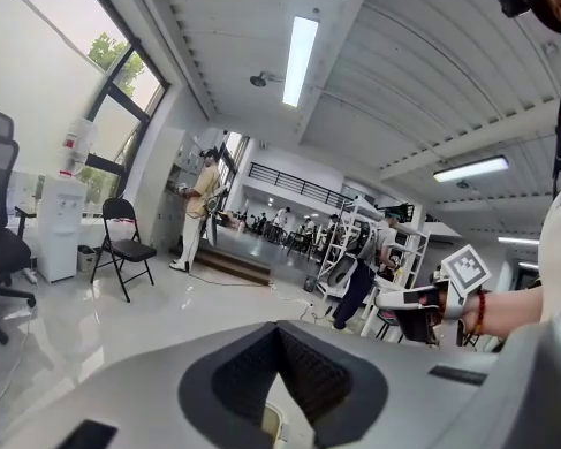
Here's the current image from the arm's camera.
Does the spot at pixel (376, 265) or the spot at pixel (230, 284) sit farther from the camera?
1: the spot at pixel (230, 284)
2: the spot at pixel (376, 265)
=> 1
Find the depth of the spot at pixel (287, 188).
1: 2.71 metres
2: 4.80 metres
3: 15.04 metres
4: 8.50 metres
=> 2
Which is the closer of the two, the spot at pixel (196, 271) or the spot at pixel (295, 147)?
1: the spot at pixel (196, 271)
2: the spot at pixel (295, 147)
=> 1
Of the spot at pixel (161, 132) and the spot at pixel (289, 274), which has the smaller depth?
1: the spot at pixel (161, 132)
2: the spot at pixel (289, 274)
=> 1
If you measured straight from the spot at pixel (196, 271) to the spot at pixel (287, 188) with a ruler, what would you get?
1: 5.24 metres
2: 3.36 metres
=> 2
